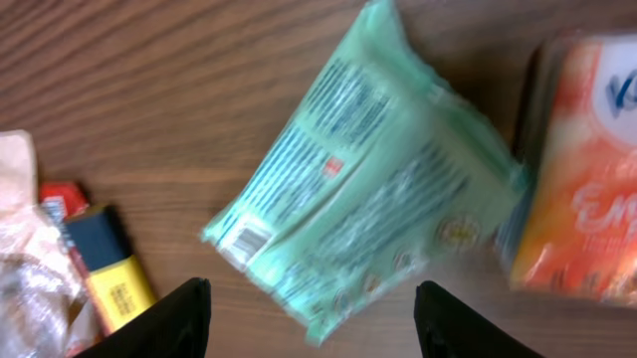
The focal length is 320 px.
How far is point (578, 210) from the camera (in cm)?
8.7
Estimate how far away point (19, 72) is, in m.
0.172
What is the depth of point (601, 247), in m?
0.090
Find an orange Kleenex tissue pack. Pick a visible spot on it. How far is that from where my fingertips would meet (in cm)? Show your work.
Where the fingertips would meet: pixel (314, 296), depth ≈ 9.5 cm
Orange Kleenex tissue pack: pixel (567, 240), depth ≈ 9.2 cm
Ahead = object depth − fingertip depth = 9.2 − 9.5 = -0.3 cm
Right of the fingertips ≈ 7.3 cm
Down from the fingertips ≈ -1.7 cm
Straight-line distance = √(ahead² + right² + down²) = √((-0.3)² + 7.3² + (-1.7)²) = 7.5 cm
